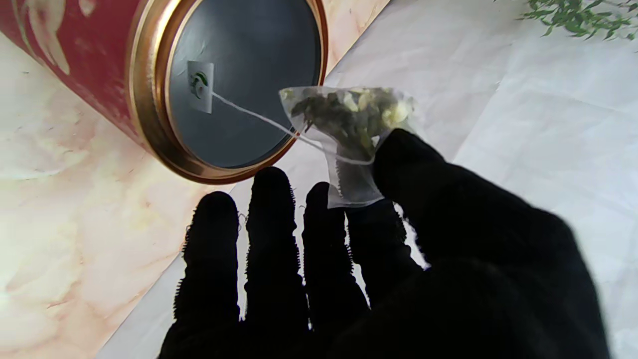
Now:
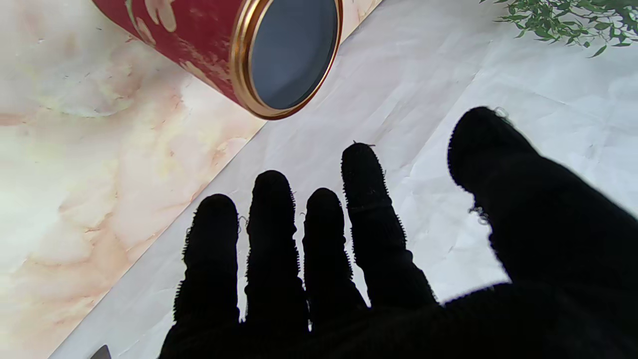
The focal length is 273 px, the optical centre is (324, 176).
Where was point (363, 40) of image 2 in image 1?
[365, 53]
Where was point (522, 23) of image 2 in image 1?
[548, 18]
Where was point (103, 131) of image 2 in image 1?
[52, 192]
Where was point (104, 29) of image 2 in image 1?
[32, 71]
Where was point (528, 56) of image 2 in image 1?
[560, 56]
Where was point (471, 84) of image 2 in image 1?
[495, 93]
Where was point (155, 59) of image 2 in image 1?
hidden
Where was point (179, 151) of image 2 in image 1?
[157, 200]
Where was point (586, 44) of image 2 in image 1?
[629, 36]
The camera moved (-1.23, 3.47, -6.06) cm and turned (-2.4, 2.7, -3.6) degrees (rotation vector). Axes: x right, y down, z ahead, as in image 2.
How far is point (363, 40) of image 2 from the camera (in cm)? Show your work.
Same point in image 1: (365, 53)
Lens distortion: small
With the camera's turn undone = (365, 53) rotated by (2.4, -2.7, 3.6) degrees = (361, 42)
Disparity in x = 361 − 363 = -2 px, too small to triangulate
Depth by eye ≈ 54.2 cm
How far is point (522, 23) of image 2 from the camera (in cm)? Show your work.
Same point in image 1: (548, 18)
Lens distortion: small
With the camera's turn undone = (548, 18) rotated by (2.4, -2.7, 3.6) degrees = (542, 23)
Disparity in x = 542 − 522 = 20 px
Pixels from centre = 542 − 324 = 218 px
Depth = (focal length × move right − pixels from centre × move ahead) ÷ disparity = (273 × (-1.23) − 218 × (-6.06)) ÷ 20 = (-335.79 − (-1321.08)) ÷ 20 = 985.29 ÷ 20 = 49.3 cm
